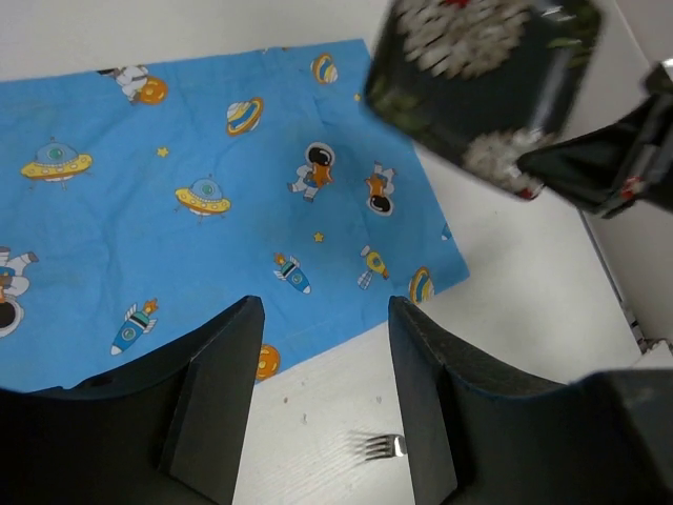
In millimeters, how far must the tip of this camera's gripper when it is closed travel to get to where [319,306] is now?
312

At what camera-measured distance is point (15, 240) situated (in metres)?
0.358

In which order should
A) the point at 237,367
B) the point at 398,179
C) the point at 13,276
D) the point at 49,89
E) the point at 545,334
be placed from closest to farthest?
the point at 237,367 < the point at 13,276 < the point at 49,89 < the point at 398,179 < the point at 545,334

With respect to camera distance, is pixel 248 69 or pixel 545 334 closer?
pixel 248 69

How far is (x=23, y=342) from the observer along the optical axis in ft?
1.130

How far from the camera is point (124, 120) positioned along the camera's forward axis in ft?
1.373

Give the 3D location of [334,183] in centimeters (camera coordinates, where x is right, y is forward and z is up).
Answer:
(-0.5, 50.0, 9.1)

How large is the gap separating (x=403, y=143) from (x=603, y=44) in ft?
1.235

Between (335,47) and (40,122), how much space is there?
36.1cm

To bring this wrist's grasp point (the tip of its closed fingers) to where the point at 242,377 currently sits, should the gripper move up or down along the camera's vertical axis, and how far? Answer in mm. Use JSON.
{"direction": "down", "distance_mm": 18}

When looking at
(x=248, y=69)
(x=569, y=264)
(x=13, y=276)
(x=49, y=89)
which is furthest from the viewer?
(x=569, y=264)

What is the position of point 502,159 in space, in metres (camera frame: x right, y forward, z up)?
(0.148, 0.374, 0.090)

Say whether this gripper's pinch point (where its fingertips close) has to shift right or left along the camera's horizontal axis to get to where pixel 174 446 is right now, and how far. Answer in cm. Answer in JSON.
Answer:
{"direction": "left", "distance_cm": 2.3}

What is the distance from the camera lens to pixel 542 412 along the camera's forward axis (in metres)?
0.045

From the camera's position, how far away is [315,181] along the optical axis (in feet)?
1.607

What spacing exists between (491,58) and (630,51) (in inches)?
16.16

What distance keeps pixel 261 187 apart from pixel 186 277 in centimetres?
12.9

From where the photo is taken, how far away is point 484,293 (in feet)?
1.845

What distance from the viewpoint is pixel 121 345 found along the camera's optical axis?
0.373 meters

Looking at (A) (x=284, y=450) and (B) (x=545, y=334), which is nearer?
(A) (x=284, y=450)

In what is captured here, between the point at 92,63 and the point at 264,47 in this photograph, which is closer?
the point at 92,63

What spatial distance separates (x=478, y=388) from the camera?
65 mm

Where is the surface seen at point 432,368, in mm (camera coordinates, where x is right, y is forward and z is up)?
(19, 82, -22)

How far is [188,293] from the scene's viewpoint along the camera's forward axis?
1.336ft

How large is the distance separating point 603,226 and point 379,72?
0.590m

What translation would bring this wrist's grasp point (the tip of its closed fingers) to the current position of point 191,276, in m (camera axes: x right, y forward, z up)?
(-0.142, 0.263, -0.002)

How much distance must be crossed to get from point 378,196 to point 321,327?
7.21 inches
